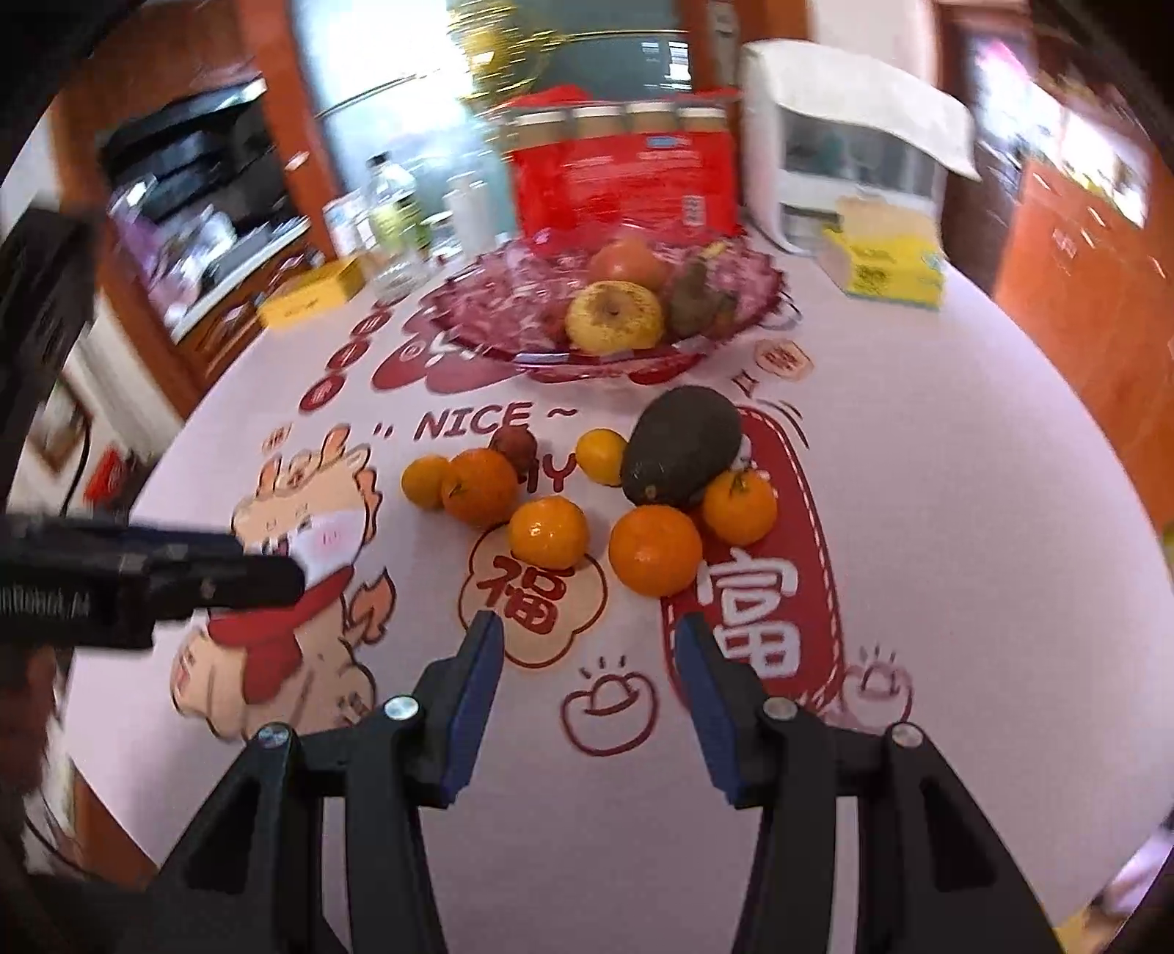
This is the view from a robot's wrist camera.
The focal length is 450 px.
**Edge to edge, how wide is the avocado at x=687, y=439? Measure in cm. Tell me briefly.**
A grasp on the avocado at x=687, y=439 requires a jaw opening of about 5.0 cm.

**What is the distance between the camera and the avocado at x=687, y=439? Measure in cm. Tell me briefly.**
The estimated depth of the avocado at x=687, y=439 from the camera is 22.2 cm.

